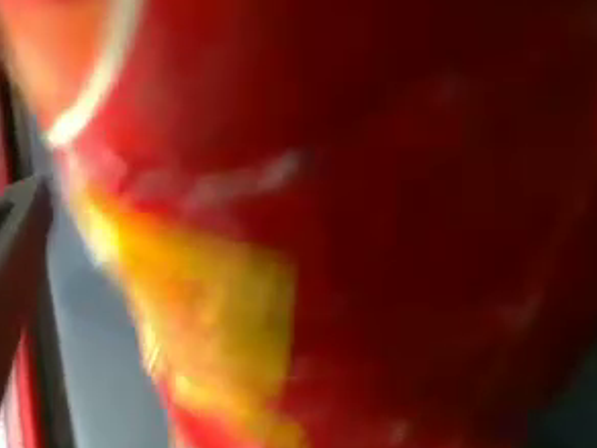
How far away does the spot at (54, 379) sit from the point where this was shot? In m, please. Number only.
0.185
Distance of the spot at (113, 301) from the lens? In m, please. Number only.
0.200
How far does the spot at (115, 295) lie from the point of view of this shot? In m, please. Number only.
0.201
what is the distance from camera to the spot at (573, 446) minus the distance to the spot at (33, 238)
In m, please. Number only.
0.058
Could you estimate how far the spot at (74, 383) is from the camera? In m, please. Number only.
0.185
